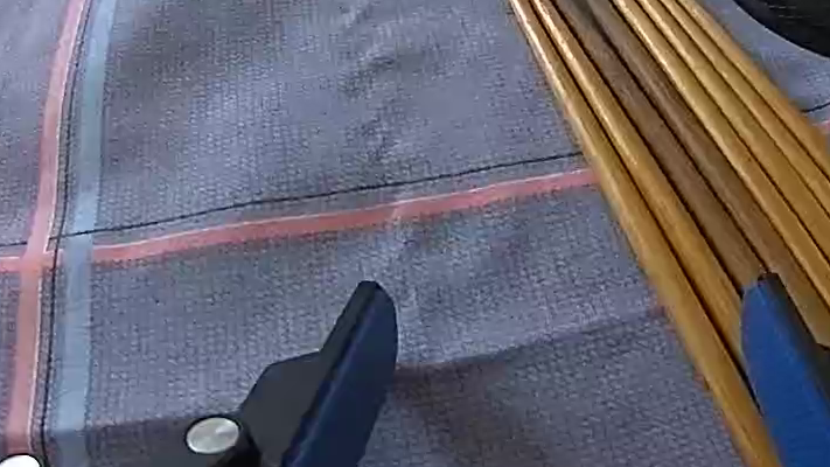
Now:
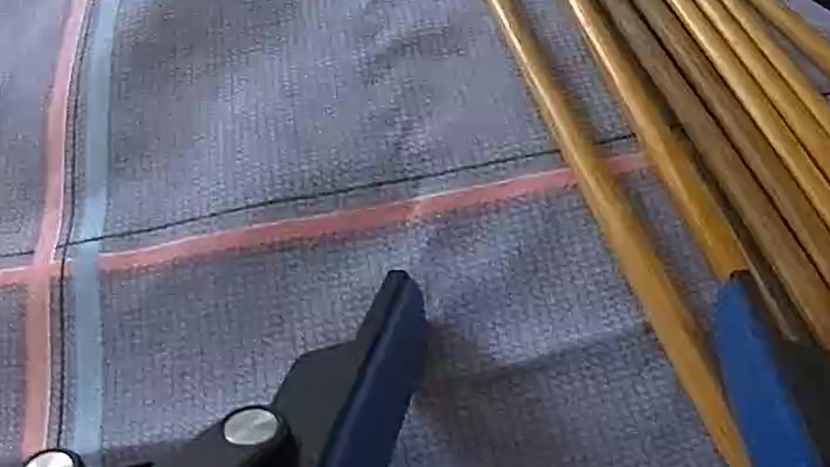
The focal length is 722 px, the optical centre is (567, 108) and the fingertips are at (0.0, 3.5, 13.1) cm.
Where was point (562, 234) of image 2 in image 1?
[532, 238]
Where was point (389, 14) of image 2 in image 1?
[371, 34]
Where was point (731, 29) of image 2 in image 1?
[693, 56]
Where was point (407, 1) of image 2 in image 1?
[389, 23]
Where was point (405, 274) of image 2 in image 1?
[376, 284]
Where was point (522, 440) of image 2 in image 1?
[491, 427]
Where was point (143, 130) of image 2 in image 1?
[135, 133]
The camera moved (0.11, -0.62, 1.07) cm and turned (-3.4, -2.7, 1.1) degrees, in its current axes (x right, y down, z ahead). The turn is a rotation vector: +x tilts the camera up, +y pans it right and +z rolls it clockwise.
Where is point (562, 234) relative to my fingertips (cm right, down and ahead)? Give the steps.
In image 1: (532, 238)
Lens distortion: small
Without the rotation = (532, 238) rotated by (3.4, 2.7, -1.1) degrees = (568, 194)
Parallax in y = 194 - 234 = -40 px
Pixels from centre = 194 - 108 = 86 px
Depth = (focal length * move down - pixels from centre * move ahead) / parallax = (722 * (-0.62) - 86 * 1.07) / (-40) = (-447.64 - 92.02) / (-40) = -539.66 / (-40) = 13.5 cm
Right of the camera = (x - centre x) * depth / focal length = (562 - 567) * 13.5 / 722 = -0.1 cm
Down from the camera = (y - centre y) * depth / focal length = (234 - 108) * 13.5 / 722 = 2.4 cm
Offset = (right, down, depth) - fingertips = (-0.1, 2.4, 13.5) - (0.0, 3.5, 13.1) = (-0.1, -1.1, 0.4) cm
Is that point where the fingertips would close? maybe
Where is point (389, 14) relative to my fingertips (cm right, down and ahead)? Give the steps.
In image 1: (371, 34)
Lens distortion: small
Without the rotation = (371, 34) rotated by (3.4, 2.7, -1.1) degrees = (404, -5)
Parallax in y = -5 - 14 = -19 px
Pixels from centre = -5 - 108 = -113 px
Depth = (focal length * move down - pixels from centre * move ahead) / parallax = (722 * (-0.62) - (-113) * 1.07) / (-19) = (-447.64 - (-120.91)) / (-19) = -326.73 / (-19) = 17.2 cm
Right of the camera ~ -4.4 cm
Down from the camera ~ -2.3 cm
Offset = (right, down, depth) - fingertips = (-4.4, -2.3, 17.2) - (0.0, 3.5, 13.1) = (-4.4, -5.8, 4.1) cm
Is that point where the fingertips would close? no
